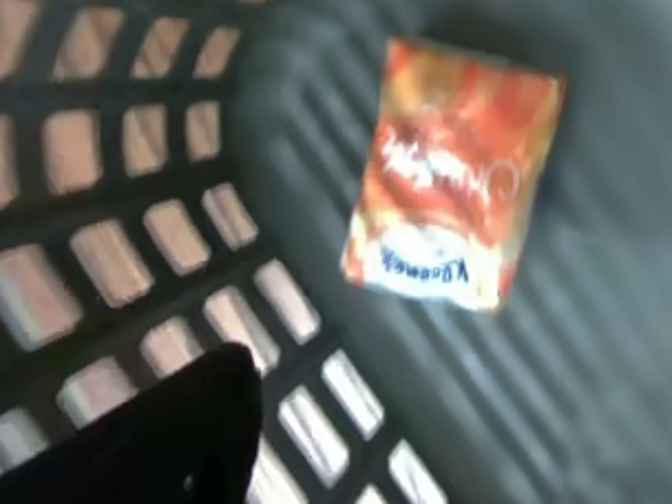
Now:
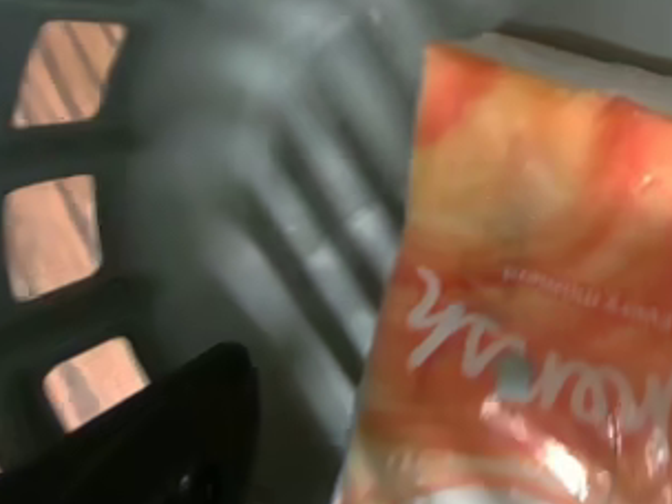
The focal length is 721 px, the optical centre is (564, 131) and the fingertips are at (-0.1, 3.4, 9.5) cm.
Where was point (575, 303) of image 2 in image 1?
[451, 138]
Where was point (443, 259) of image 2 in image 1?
[396, 123]
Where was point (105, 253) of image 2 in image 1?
[222, 142]
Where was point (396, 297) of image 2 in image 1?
[376, 141]
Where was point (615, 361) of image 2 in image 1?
[467, 162]
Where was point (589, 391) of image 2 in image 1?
[457, 176]
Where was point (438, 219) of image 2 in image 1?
[394, 107]
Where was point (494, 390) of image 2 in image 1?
[417, 179]
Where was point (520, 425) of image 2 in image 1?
[428, 194]
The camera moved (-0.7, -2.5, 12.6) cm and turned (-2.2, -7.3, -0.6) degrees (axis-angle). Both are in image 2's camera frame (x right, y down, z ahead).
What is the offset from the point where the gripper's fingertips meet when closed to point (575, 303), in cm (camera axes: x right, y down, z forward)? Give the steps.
In image 1: (451, 138)
Lens distortion: small
With the camera's turn undone = (451, 138) rotated by (2.2, 7.3, 0.6) degrees = (544, 110)
Disparity in y = 110 - 303 = -193 px
Pixels from centre = 110 - 131 = -21 px
Depth = (focal length · move down - pixels from centre · move ahead) / disparity = (721 · (-2.5) - (-21) · 12.6) / (-193) = (-1802.5 - (-264.6)) / (-193) = -1537.9 / (-193) = 8.0 cm
Right of the camera = (x - centre x) · depth / focal length = (575 - 564) · 8.0 / 721 = 0.1 cm
Down from the camera = (y - centre y) · depth / focal length = (303 - 131) · 8.0 / 721 = 1.9 cm
From the fingertips = (right, down, depth) - fingertips = (0.1, 1.9, 8.0) - (-0.1, 3.4, 9.5) = (0.2, -1.5, -1.5) cm
Between the fingers? no
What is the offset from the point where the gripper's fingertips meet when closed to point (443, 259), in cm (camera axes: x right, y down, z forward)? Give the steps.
In image 1: (396, 123)
Lens distortion: small
With the camera's turn undone = (396, 123) rotated by (2.2, 7.3, 0.6) degrees = (491, 94)
Disparity in y = 94 - 259 = -165 px
Pixels from centre = 94 - 131 = -37 px
Depth = (focal length · move down - pixels from centre · move ahead) / disparity = (721 · (-2.5) - (-37) · 12.6) / (-165) = (-1802.5 - (-466.2)) / (-165) = -1336.3 / (-165) = 8.1 cm
Right of the camera = (x - centre x) · depth / focal length = (443 - 564) · 8.1 / 721 = -1.4 cm
Down from the camera = (y - centre y) · depth / focal length = (259 - 131) · 8.1 / 721 = 1.4 cm
From the fingertips = (right, down, depth) - fingertips = (-1.4, 1.4, 8.1) - (-0.1, 3.4, 9.5) = (-1.3, -2.0, -1.4) cm
Between the fingers? no
